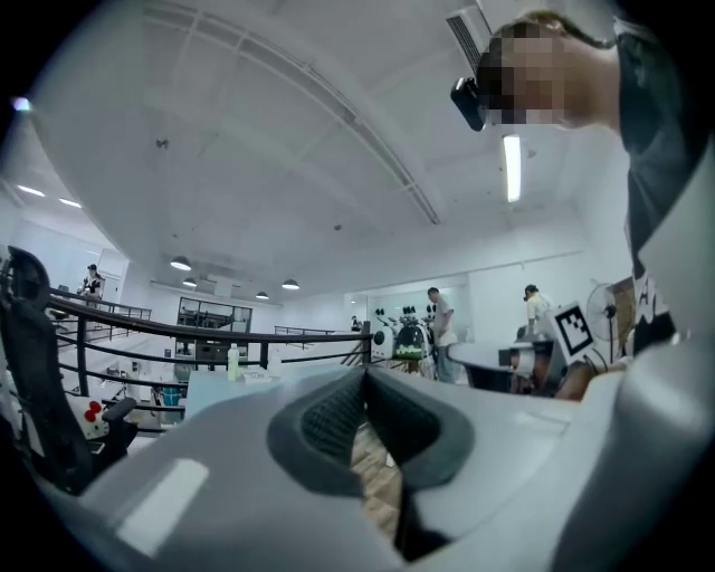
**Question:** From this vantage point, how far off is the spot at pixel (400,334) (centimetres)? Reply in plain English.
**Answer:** The estimated depth of the spot at pixel (400,334) from the camera is 207.7 centimetres.

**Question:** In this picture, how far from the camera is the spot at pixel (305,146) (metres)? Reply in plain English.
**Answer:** The distance from the camera to the spot at pixel (305,146) is 2.084 metres.

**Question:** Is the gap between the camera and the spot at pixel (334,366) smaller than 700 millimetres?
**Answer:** no

